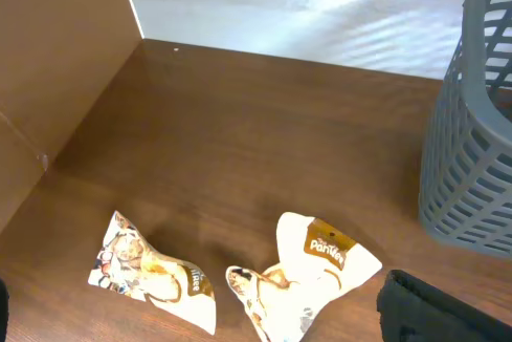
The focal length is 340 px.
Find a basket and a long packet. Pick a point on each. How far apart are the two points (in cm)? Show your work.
Basket: pixel (482, 178), depth ≈ 33.7 cm
Long packet: pixel (160, 280), depth ≈ 48.4 cm
Gap across the image ≈ 37.3 cm
Depth gap = 48.4 − 33.7 = 14.7 cm
Straight-line distance = √(gap across the image² + depth gap²) = √(37.3² + 14.7²) = 40.1 cm
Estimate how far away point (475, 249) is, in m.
0.472
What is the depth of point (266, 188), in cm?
59.0
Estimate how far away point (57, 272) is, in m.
0.565
